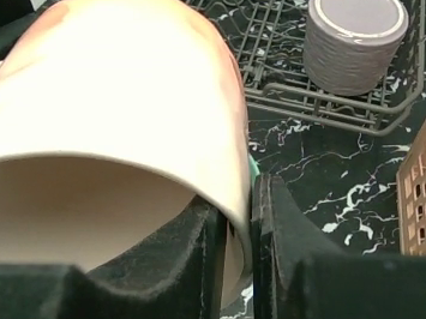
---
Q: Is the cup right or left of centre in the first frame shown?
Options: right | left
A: left
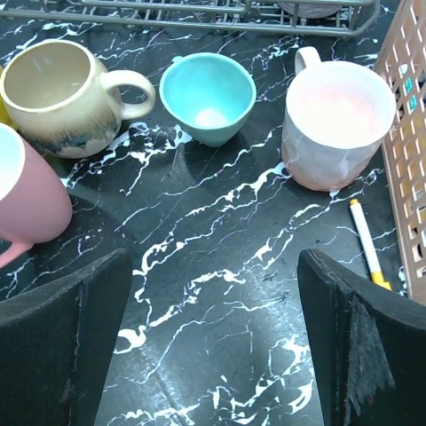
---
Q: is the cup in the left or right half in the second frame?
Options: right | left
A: left
